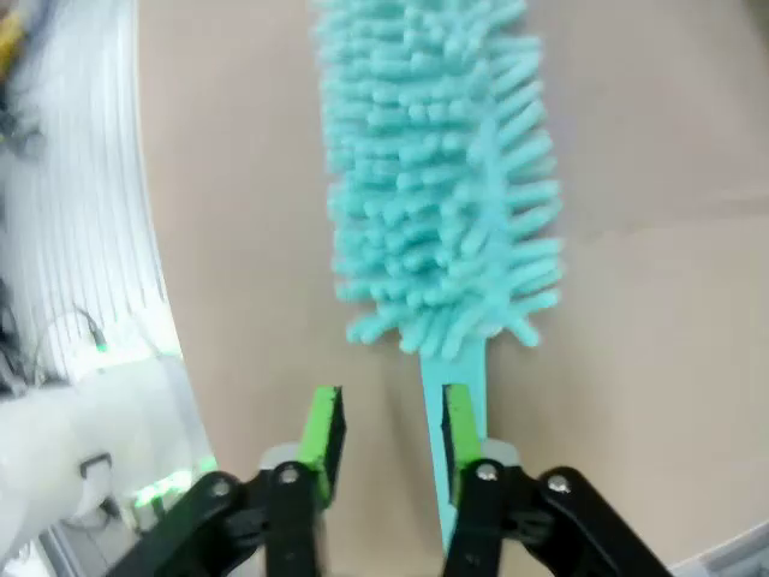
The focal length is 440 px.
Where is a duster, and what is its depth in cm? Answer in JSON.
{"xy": [440, 180], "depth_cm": 21.1}
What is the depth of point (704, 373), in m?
0.196
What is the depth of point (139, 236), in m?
0.454
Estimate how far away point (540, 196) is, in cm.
21.1
